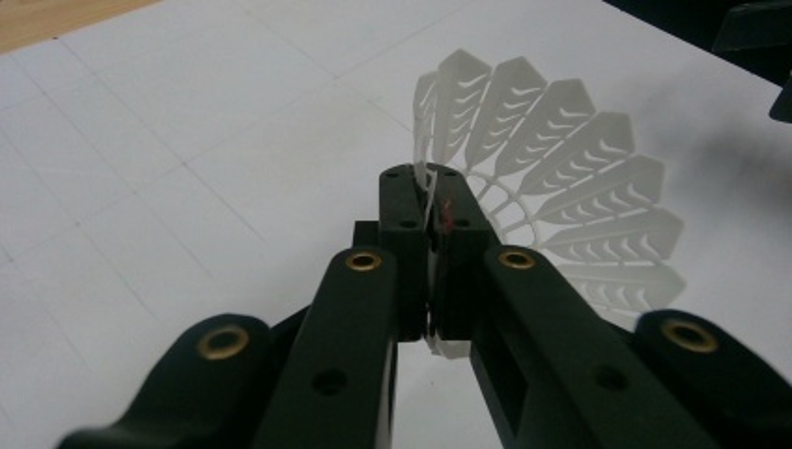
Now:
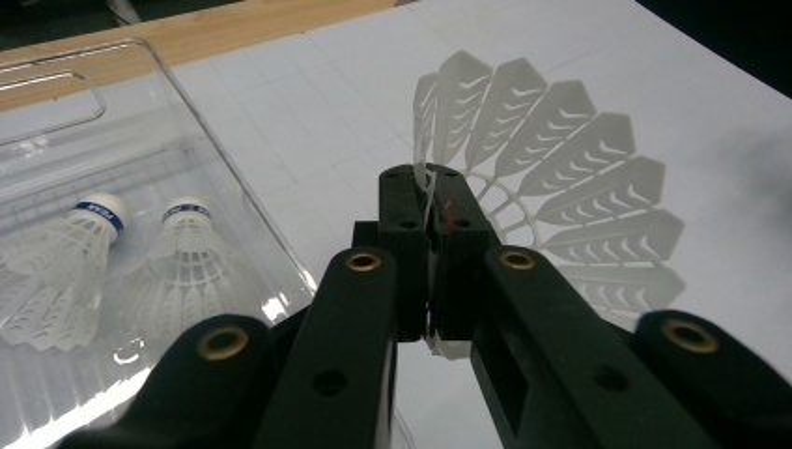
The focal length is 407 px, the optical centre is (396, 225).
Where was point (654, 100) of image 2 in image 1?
[529, 61]
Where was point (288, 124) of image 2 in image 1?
[11, 173]
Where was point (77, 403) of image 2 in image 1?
out of view
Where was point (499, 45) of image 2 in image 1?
[335, 20]
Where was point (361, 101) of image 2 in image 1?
[133, 123]
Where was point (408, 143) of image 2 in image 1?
[195, 171]
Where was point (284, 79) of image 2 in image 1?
[16, 107]
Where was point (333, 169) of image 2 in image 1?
[75, 230]
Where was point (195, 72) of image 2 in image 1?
out of view
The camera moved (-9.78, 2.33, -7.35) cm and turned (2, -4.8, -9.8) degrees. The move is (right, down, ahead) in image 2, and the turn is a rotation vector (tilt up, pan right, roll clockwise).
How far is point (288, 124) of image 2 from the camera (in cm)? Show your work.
In image 1: (11, 173)
Lens distortion: small
Corrected for the turn = (11, 173) rotated by (-2, 4.8, 9.8) degrees = (85, 133)
Parallax in x = 85 − 288 = -203 px
Pixels from centre = 85 − 396 = -311 px
Depth = (focal length × move right − pixels from centre × move ahead) ÷ parallax = (407 × (-9.78) − (-311) × (-7.35)) ÷ (-203) = (-3980.46 − 2285.85) ÷ (-203) = -6266.31 ÷ (-203) = 30.9 cm
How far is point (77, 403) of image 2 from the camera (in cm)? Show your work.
In image 1: out of view, so can't triangulate
Estimated depth ≈ 18.9 cm
